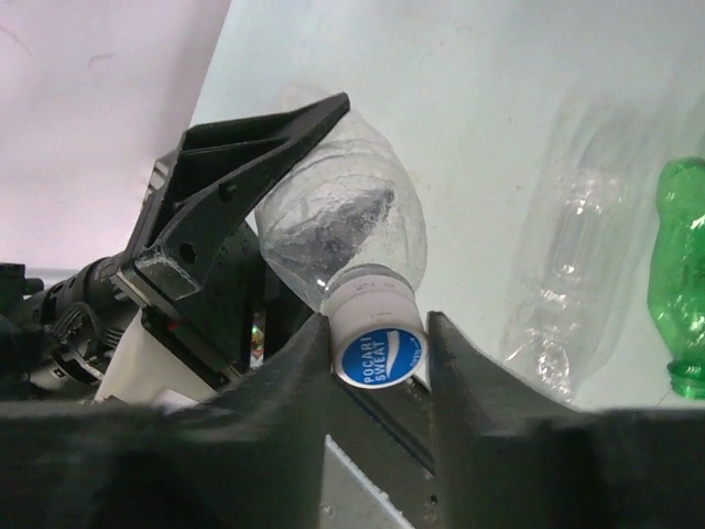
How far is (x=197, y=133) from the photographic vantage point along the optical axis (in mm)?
227

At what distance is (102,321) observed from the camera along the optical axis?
0.671 ft

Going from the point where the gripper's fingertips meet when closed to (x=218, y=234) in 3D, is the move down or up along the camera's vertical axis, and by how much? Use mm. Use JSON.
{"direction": "up", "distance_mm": 29}

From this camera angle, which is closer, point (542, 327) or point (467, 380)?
point (467, 380)

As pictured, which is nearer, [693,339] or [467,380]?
[467,380]

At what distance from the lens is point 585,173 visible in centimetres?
36.5

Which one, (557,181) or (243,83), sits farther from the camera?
(243,83)

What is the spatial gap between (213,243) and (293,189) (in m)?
0.038

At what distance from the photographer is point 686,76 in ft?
1.059

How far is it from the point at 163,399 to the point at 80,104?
0.612 meters

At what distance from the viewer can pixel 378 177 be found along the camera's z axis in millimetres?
186

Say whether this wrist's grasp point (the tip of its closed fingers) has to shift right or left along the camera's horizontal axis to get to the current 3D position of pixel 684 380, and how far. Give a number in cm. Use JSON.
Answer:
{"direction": "right", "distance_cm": 21.4}

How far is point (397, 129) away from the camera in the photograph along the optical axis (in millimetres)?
480

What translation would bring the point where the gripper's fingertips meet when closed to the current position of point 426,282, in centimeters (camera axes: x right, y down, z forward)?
(6.3, -0.1, 30.5)

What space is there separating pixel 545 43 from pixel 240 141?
0.969 feet

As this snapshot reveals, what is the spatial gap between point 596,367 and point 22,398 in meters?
0.361

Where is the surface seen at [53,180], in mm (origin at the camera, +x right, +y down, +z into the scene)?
(-412, -116, 676)

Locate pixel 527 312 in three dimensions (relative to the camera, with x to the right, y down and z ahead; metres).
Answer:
(0.148, 0.041, 0.393)

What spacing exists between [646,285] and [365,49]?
14.25 inches

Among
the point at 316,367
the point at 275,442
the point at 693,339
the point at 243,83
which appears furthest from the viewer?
the point at 243,83

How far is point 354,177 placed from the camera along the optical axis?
0.186m

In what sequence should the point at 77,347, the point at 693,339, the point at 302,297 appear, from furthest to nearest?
1. the point at 693,339
2. the point at 77,347
3. the point at 302,297

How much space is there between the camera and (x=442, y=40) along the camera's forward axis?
1.473ft

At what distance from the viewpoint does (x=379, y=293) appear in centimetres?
14.2

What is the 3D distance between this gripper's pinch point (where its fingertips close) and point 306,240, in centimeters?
4.7

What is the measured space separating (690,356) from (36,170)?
0.760 metres

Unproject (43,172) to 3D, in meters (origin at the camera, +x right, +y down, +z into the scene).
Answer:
(-0.416, -0.124, 0.662)
